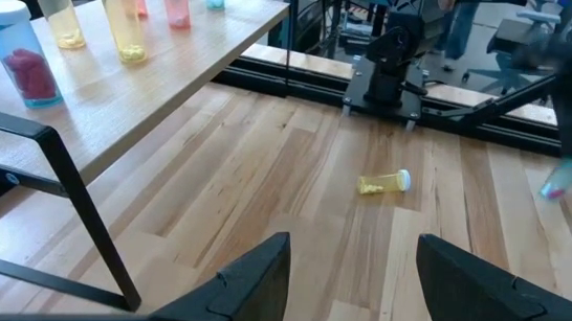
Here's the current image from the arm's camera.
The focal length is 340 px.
If the photo is flipped horizontally, on which side of the blue-filled bottle at <568, 172> would the yellow bottle at <71, 38> appear: right or left?
right
Which way would a fan aimed from the blue-filled bottle at <568, 172> at the yellow bottle at <71, 38> push the air, right or left as seen by the camera?
left
